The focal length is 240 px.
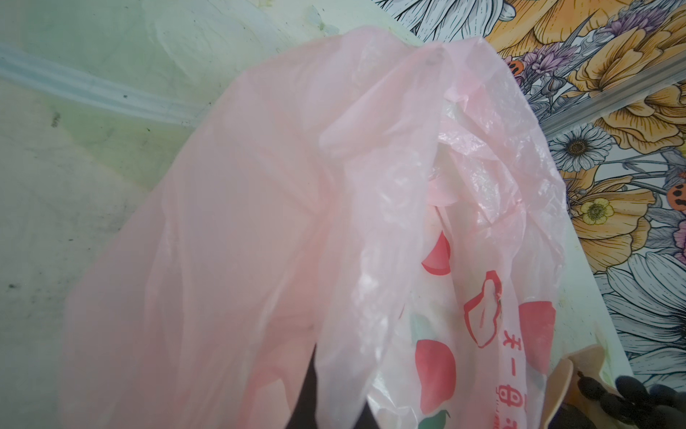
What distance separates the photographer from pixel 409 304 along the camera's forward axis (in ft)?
0.720

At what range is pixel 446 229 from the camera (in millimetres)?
281

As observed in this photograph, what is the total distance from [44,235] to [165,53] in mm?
126

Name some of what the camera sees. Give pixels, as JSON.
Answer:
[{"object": "film", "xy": [338, 372]}]

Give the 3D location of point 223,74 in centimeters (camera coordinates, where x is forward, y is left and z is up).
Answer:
(18.0, 9.2, 10.1)

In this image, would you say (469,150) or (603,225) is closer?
(469,150)

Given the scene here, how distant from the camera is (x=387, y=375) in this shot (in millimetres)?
183

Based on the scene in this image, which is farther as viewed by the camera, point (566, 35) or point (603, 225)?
point (603, 225)

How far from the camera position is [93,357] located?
10.0cm

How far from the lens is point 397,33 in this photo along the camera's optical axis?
39.2cm

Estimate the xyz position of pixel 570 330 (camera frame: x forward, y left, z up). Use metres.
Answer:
(0.410, -0.359, -0.171)

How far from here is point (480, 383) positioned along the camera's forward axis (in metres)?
0.207

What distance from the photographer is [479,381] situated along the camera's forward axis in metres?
0.209

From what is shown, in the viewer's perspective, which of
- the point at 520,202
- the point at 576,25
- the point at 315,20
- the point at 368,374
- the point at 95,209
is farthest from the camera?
the point at 576,25

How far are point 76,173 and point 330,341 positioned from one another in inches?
5.69

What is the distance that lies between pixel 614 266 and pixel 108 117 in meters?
0.922

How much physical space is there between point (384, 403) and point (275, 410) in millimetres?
81

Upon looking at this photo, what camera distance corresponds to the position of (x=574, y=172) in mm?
688
